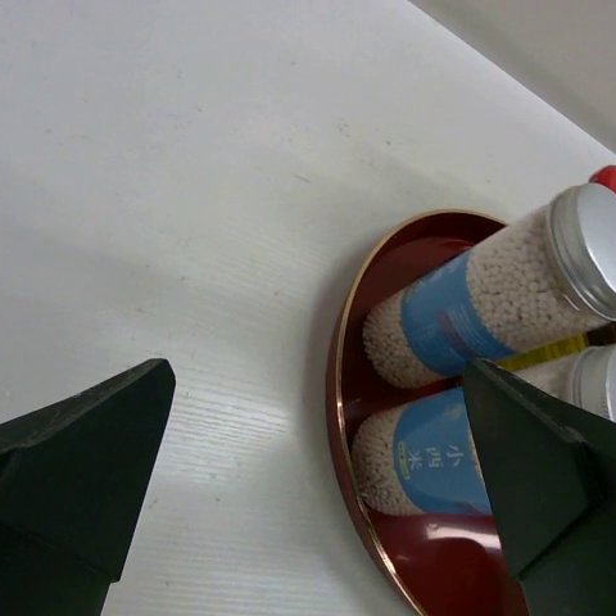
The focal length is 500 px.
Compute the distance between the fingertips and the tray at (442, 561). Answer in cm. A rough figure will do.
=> 20 cm.
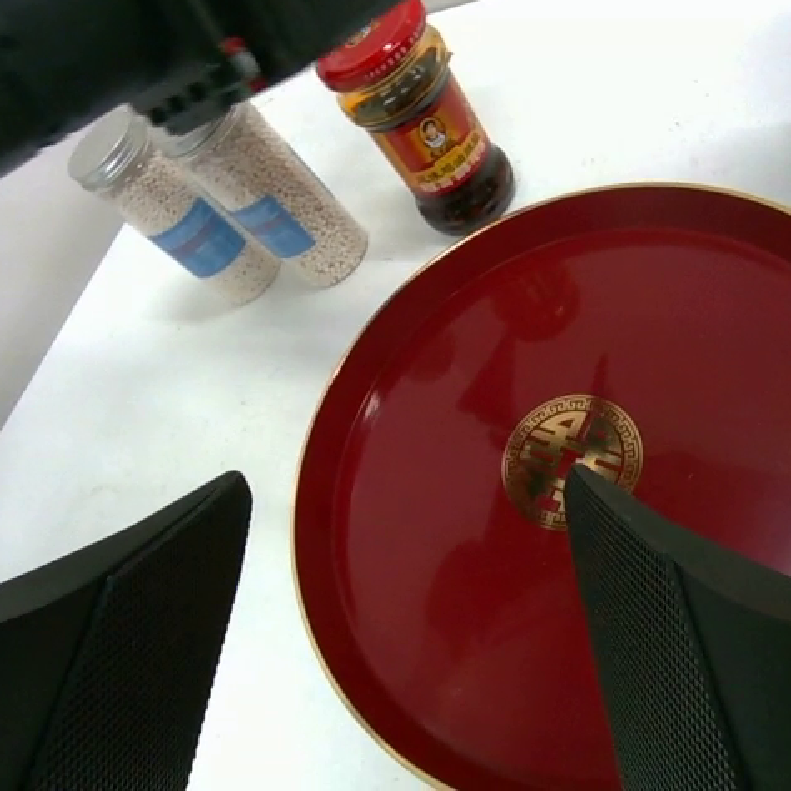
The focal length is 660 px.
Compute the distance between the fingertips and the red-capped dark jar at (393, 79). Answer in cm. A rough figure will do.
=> 26 cm.
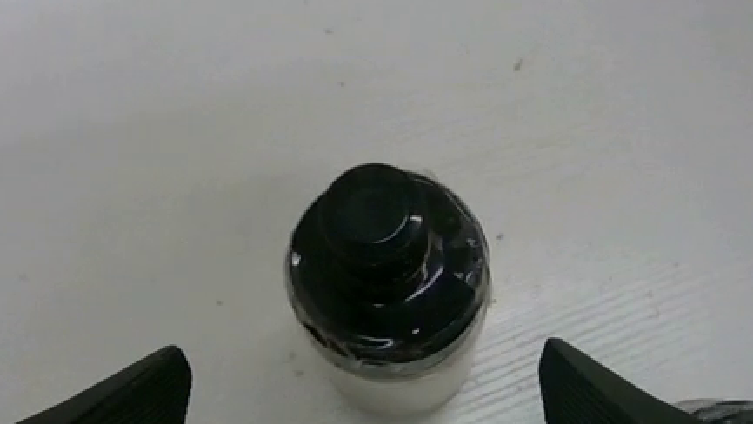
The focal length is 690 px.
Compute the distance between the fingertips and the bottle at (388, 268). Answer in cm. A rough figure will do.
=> 3 cm.
